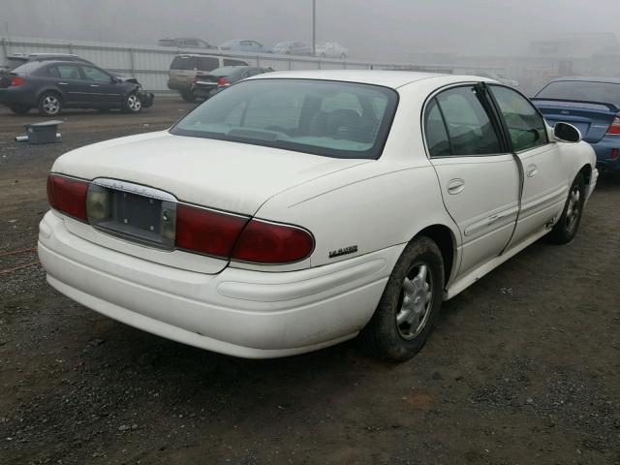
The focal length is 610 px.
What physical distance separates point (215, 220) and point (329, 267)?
1.72 feet

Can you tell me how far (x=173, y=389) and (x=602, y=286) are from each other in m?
3.30

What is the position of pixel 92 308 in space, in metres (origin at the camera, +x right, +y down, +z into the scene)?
(-1.06, 0.37, 3.00)

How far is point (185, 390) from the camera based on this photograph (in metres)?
3.02

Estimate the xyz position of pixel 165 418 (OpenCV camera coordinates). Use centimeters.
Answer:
(-66, 85, 279)

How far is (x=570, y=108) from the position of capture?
7680 millimetres

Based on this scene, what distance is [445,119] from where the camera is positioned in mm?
3574

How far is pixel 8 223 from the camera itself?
5.82 meters

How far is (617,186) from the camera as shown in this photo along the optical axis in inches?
329

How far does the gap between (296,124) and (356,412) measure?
155cm

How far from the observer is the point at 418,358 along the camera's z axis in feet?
11.2

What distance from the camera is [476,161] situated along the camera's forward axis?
3662 mm

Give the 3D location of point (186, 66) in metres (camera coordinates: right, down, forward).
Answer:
(-4.85, -6.53, 24.14)

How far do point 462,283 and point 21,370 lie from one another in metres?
2.53

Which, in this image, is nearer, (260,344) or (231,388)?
(260,344)

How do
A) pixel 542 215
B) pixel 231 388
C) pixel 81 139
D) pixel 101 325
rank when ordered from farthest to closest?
pixel 81 139 > pixel 542 215 > pixel 101 325 > pixel 231 388

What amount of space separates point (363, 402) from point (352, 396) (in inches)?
2.9

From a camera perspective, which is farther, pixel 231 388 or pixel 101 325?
pixel 101 325

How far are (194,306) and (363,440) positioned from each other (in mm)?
941

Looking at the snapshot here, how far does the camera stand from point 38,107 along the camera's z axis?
15.5 meters

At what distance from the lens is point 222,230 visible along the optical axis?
99.4 inches

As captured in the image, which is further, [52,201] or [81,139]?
[81,139]

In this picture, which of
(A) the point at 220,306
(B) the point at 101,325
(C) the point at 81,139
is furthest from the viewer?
(C) the point at 81,139
